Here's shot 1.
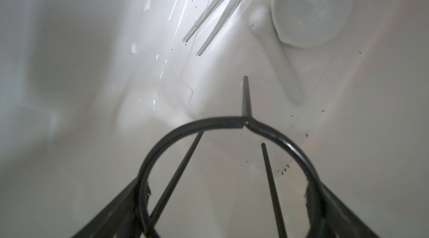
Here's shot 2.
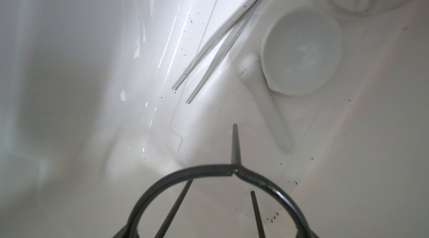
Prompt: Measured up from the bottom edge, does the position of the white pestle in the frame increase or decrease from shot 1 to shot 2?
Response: Decrease.

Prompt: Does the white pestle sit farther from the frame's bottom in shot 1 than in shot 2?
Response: Yes.

